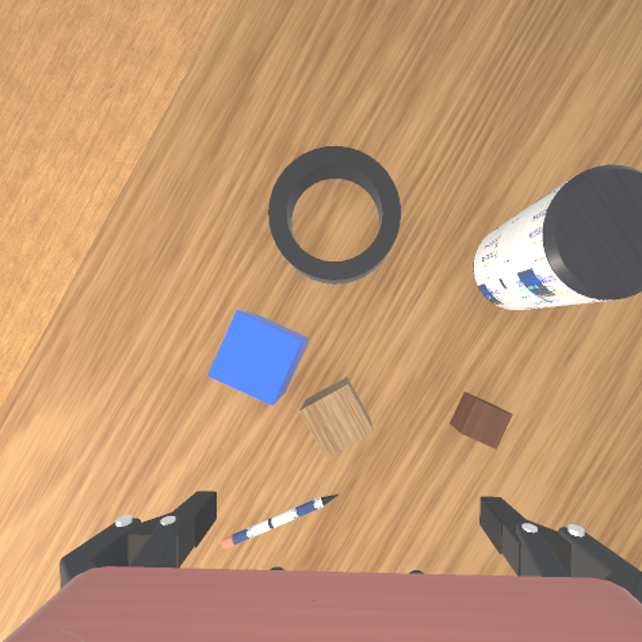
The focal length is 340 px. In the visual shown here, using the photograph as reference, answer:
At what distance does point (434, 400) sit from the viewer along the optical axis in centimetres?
28.6

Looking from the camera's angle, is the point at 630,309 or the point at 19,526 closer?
the point at 630,309

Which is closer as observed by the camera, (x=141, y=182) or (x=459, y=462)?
(x=459, y=462)

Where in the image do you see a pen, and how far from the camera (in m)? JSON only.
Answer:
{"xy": [276, 520], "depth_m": 0.286}

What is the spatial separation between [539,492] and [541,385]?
95 mm

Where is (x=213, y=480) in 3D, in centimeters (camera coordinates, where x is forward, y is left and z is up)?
(29.9, 9.4, -14.2)

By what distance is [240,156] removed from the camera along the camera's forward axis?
1.000 ft

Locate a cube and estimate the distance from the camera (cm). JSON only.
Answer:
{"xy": [336, 417], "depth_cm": 25.1}

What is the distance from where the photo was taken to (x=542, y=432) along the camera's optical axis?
0.278 metres

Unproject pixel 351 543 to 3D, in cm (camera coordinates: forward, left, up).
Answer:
(28.8, -2.8, -19.9)

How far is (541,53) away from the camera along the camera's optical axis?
287 mm

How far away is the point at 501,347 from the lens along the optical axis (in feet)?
0.929

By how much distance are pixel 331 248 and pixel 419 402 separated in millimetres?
155

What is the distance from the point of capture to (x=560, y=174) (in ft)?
0.930

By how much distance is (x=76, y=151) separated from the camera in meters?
1.320

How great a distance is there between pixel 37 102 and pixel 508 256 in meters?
1.755

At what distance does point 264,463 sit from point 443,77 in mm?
367

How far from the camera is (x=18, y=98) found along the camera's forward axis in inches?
52.80

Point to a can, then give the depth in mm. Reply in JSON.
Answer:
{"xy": [581, 243], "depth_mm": 176}
